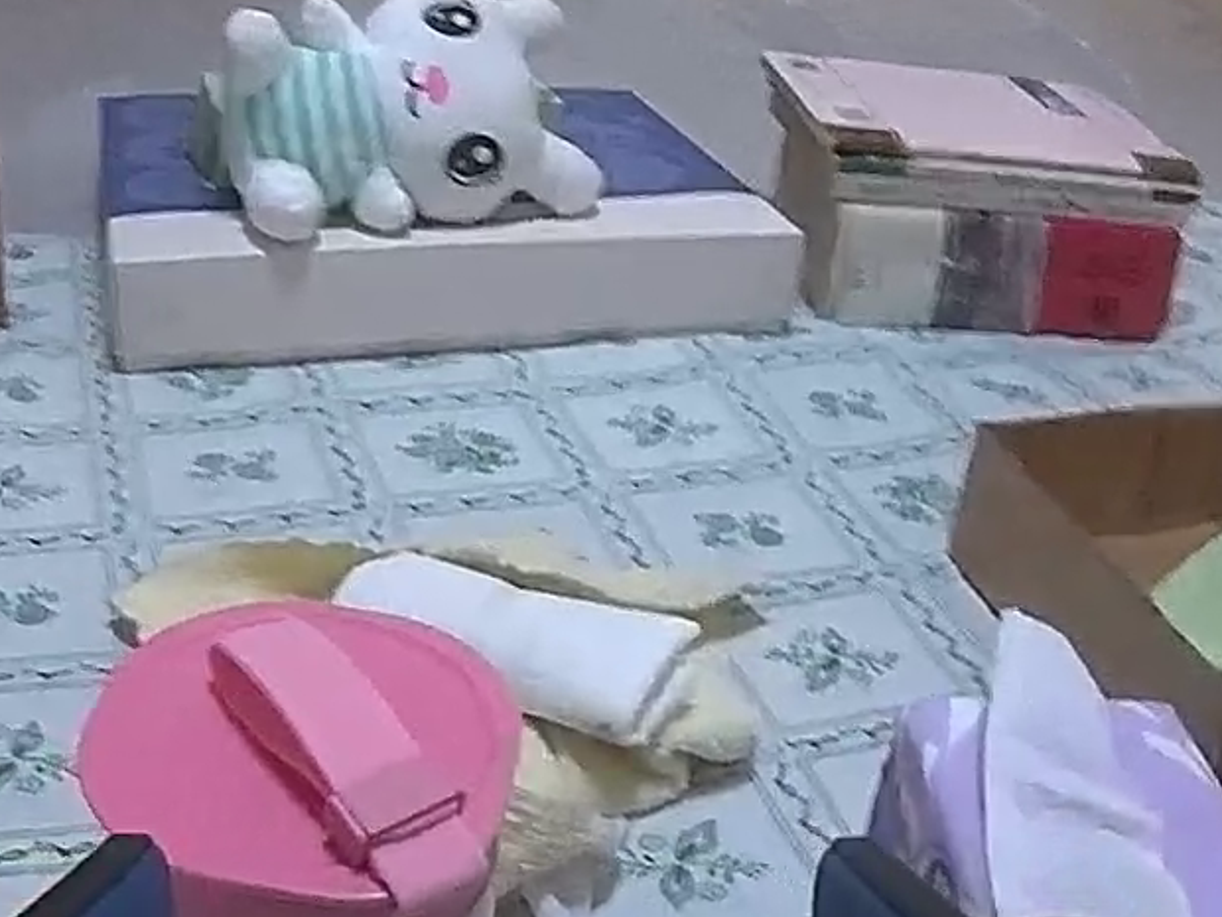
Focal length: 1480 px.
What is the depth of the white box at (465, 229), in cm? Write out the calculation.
True size ≈ 35.4 cm
Endpoints: (103, 233), (795, 227)
Apparent size = √((795 − 103)² + (233 − 227)²) = 692 px
Distance from the camera = focal length × true size / apparent size = 1480 × 35.4 / 692 = 75.7 cm
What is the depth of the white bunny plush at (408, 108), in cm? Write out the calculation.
True size ≈ 17.3 cm
Endpoints: (200, 129), (548, 95)
Apparent size = √((548 − 200)² + (129 − 95)²) = 350 px
Distance from the camera = focal length × true size / apparent size = 1480 × 17.3 / 350 = 73.2 cm
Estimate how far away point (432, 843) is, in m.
0.267
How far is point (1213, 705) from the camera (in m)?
0.438
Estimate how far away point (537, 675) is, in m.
0.457
